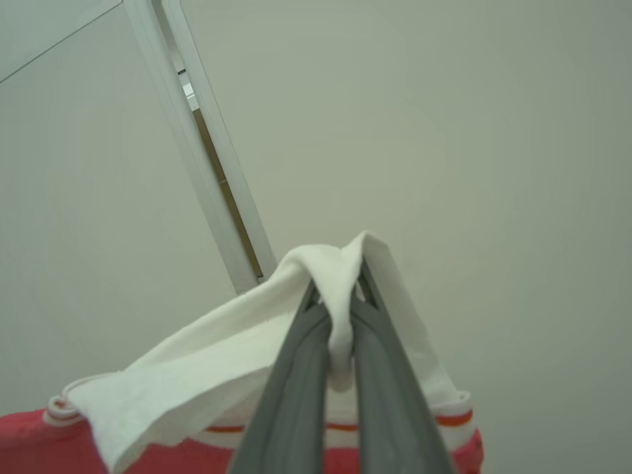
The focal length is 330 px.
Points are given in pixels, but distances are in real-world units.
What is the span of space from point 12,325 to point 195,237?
0.440 meters

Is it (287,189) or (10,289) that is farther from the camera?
(10,289)

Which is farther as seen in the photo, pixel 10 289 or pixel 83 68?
pixel 10 289

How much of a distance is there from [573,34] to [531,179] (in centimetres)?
18.9

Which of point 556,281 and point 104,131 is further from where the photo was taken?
point 104,131

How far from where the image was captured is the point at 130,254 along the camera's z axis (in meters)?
0.571

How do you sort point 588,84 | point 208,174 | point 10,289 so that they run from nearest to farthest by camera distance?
point 588,84 < point 208,174 < point 10,289

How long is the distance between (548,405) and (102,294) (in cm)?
76.3

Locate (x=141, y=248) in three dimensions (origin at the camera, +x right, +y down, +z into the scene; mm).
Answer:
(-299, 20, 566)

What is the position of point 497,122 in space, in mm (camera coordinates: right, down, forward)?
(246, -156, 430)

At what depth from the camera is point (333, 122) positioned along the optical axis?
47.2 centimetres

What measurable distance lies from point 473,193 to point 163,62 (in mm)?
508

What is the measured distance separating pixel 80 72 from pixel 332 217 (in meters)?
0.482

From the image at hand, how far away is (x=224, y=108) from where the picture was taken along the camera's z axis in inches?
19.58

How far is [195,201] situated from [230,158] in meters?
0.091

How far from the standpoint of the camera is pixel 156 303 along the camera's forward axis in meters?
0.576

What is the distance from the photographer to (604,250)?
43.6 cm

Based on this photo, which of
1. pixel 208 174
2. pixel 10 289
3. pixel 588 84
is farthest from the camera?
pixel 10 289

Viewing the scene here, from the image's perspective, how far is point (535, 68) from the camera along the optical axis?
0.408 metres

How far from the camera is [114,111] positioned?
53.6cm

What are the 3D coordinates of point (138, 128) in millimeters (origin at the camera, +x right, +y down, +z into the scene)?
(-288, -177, 533)

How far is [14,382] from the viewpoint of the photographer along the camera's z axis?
65.3 cm

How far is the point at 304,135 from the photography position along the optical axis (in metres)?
0.482
